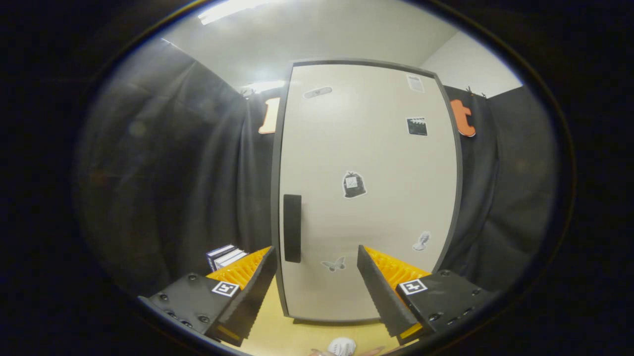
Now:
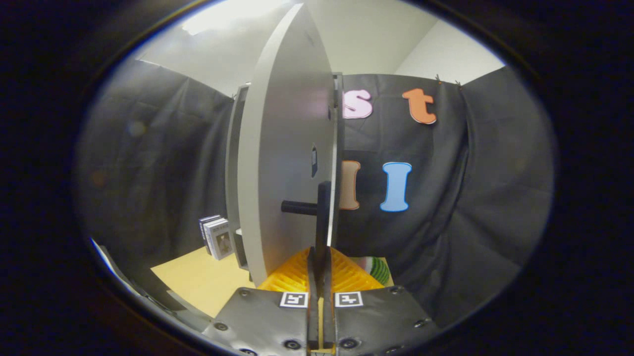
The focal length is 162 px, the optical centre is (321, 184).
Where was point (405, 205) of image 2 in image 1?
hidden
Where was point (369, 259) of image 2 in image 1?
hidden
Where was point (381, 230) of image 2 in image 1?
hidden
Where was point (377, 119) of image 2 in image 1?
hidden
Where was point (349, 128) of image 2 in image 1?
hidden
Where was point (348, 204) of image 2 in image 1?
hidden
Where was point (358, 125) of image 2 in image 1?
hidden
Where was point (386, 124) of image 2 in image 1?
hidden
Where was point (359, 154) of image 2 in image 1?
hidden
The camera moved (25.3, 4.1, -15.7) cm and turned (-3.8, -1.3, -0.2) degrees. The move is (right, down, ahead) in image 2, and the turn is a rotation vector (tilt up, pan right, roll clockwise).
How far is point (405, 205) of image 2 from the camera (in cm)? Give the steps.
Match in image 1: hidden, so can't triangulate
Estimated depth ≈ 82.3 cm
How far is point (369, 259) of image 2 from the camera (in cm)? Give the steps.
Match in image 1: hidden, so can't triangulate
Estimated depth ≈ 70.5 cm
